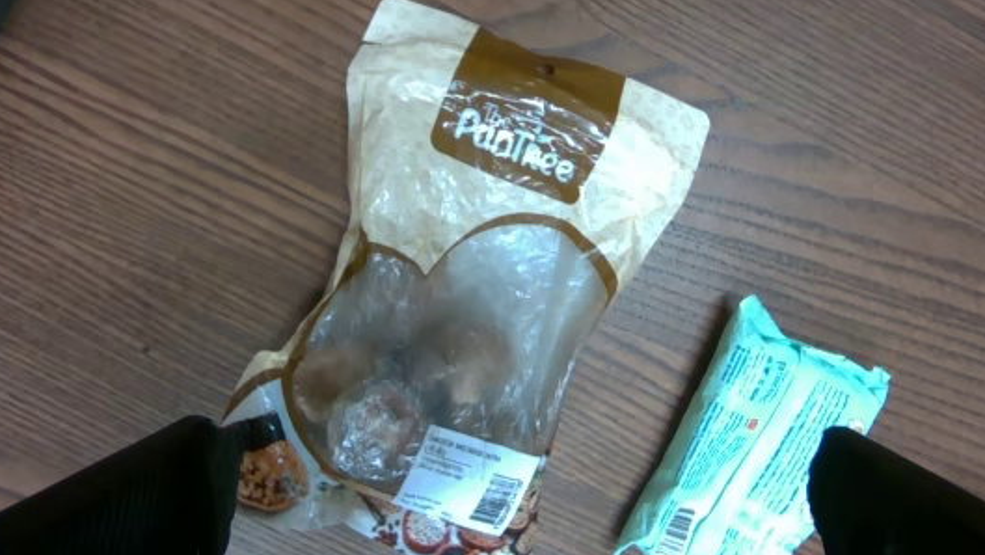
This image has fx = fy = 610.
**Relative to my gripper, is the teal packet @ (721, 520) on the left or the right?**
right

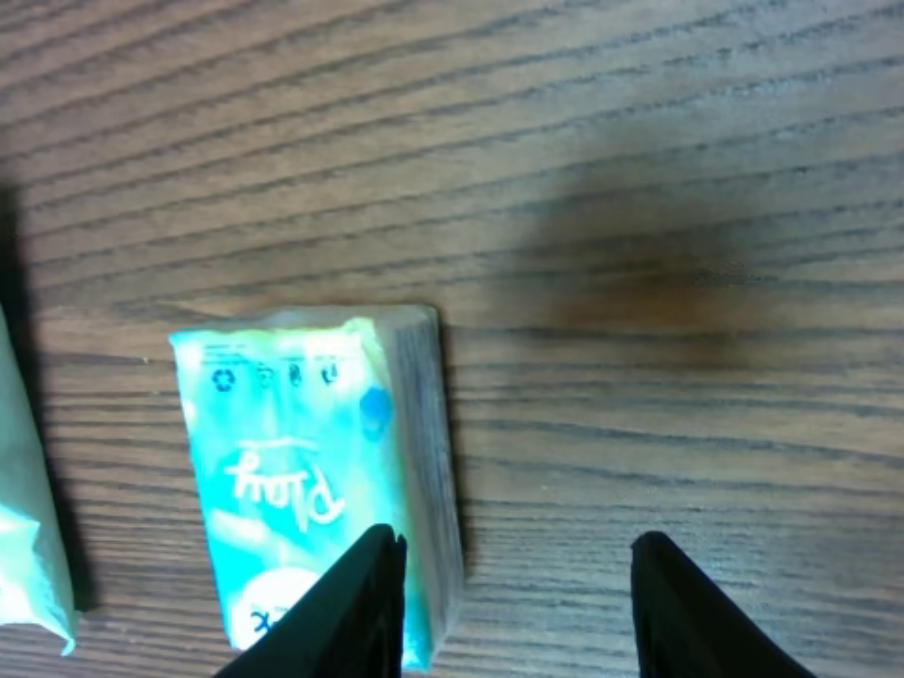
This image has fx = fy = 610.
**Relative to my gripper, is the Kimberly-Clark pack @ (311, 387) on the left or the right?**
left

